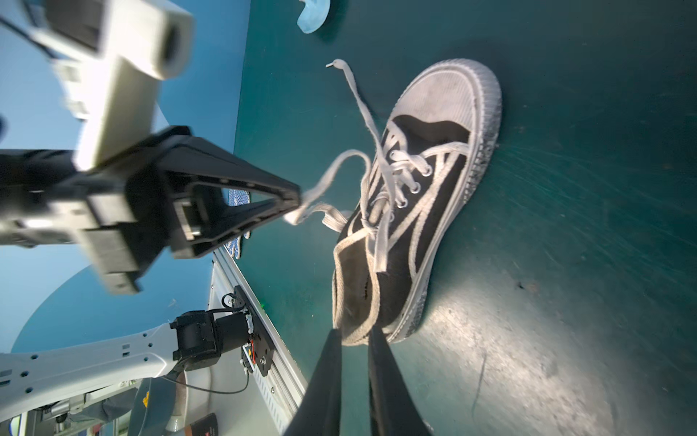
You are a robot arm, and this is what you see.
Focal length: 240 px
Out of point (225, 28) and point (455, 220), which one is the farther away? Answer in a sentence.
Comparing how far point (225, 28) and point (455, 220) are from the camera, the farther is point (225, 28).
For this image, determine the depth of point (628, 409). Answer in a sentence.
Point (628, 409) has a depth from the camera of 14.4 cm.
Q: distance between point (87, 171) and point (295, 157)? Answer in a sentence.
The distance separating point (87, 171) and point (295, 157) is roughly 30.4 cm.
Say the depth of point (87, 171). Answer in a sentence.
The camera's distance to point (87, 171) comes out to 11.8 cm.
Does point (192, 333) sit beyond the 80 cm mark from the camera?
No.
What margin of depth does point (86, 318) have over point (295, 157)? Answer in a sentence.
The range offset of point (86, 318) beyond point (295, 157) is 18.9 cm.
